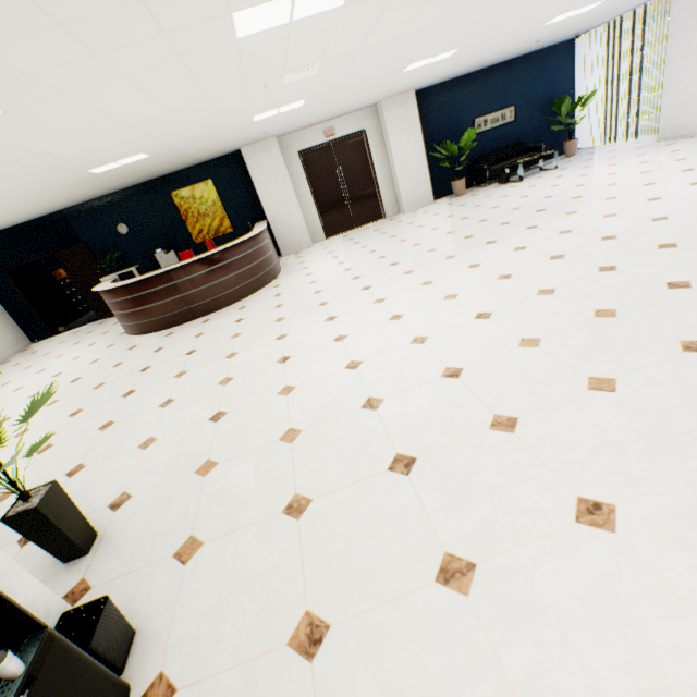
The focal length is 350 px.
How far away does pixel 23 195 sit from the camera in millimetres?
6109

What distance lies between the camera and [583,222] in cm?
536

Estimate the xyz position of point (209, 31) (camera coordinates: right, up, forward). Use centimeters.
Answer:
(-108, 247, 271)

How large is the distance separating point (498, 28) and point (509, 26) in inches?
11.7

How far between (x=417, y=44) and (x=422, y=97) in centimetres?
569

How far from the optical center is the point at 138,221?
32.1 feet

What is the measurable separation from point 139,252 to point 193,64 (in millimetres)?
8275

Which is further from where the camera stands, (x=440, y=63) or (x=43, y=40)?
(x=440, y=63)

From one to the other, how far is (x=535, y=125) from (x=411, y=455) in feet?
41.8

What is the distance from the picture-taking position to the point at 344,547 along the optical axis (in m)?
1.96

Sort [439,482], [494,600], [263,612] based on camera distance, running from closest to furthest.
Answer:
1. [494,600]
2. [263,612]
3. [439,482]

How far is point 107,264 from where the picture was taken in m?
9.85

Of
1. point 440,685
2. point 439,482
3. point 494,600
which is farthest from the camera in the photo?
point 439,482

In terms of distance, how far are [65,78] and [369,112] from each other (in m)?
8.97

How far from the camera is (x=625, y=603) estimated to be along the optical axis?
140 centimetres

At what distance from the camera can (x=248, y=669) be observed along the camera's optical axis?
1.59m

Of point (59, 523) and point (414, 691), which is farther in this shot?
point (59, 523)

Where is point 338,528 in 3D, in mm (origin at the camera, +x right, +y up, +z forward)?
(-61, -1071, 2070)

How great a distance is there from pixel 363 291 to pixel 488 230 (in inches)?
112

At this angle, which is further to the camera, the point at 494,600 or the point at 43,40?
the point at 43,40

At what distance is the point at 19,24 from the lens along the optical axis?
194 centimetres

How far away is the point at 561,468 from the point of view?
1.98 meters

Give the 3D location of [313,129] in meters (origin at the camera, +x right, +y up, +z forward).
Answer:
(-0.99, 6.13, 9.74)
